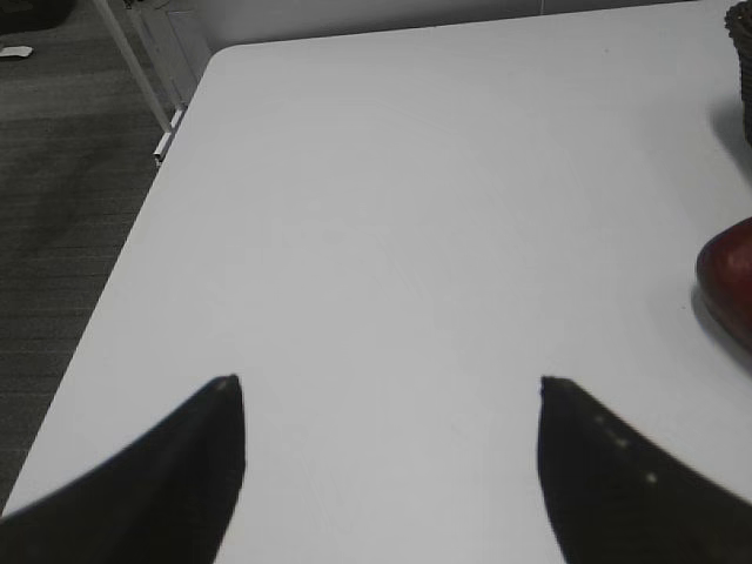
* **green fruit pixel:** Not found
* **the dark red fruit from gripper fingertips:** 281 mm
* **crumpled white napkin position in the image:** No crumpled white napkin in this image
